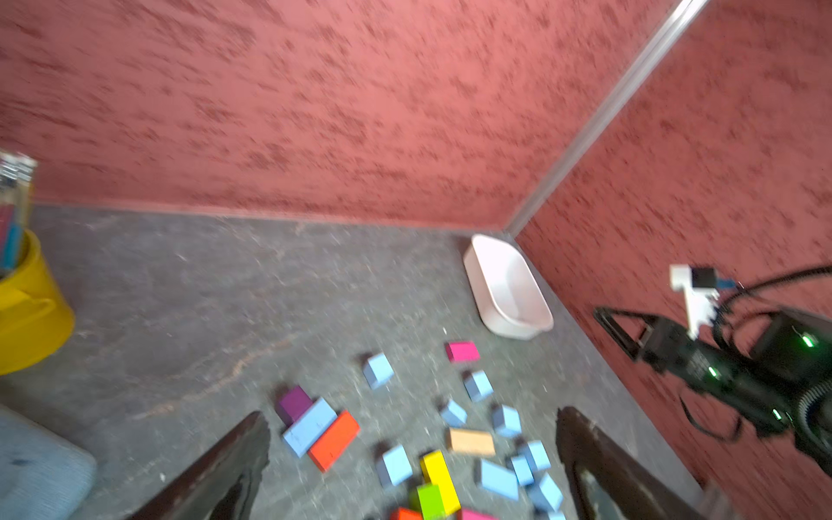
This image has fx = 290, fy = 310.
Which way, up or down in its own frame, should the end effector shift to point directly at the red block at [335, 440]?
down

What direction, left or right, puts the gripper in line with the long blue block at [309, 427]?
left

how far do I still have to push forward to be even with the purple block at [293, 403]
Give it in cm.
17.9 cm

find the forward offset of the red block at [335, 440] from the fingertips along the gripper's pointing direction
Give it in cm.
16.4 cm

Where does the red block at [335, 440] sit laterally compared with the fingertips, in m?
0.095 m to the left

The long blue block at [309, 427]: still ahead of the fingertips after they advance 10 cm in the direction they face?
yes

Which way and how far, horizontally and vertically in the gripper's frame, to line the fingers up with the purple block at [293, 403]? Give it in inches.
5.7 in to the left, 8.6 in down

